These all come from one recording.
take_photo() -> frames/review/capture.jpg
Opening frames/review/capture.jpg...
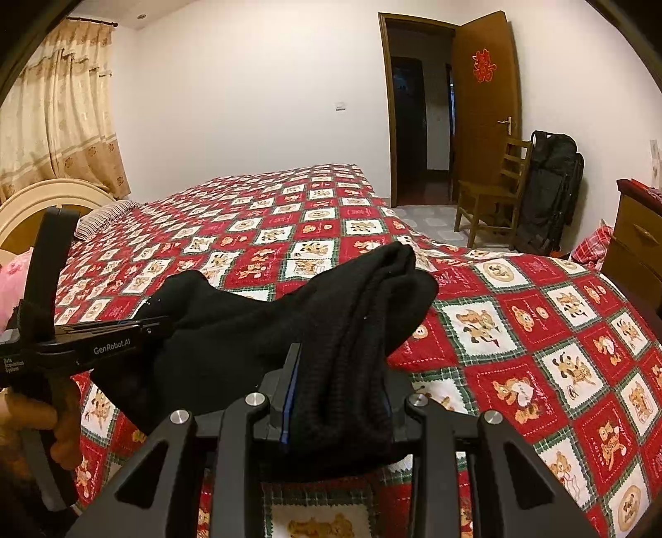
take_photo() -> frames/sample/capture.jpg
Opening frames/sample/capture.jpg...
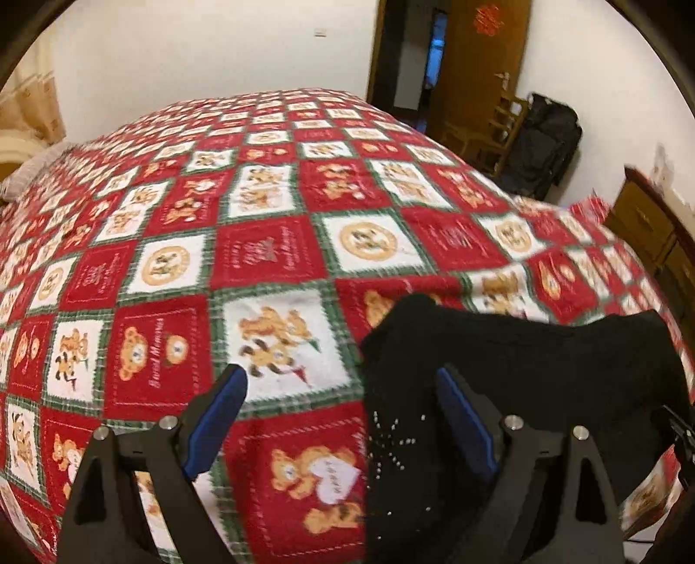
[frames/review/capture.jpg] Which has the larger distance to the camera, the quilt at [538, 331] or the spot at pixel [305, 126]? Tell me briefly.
The spot at pixel [305, 126] sits farther back.
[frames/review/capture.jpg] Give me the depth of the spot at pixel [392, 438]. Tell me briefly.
I'd estimate 6.5 cm.
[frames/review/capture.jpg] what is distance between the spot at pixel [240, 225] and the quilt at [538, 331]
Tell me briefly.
roughly 67.1 cm
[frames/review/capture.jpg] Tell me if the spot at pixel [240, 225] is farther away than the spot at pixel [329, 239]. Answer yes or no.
Yes
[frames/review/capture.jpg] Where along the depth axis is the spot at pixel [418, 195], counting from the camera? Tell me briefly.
It's about 288.9 cm away.
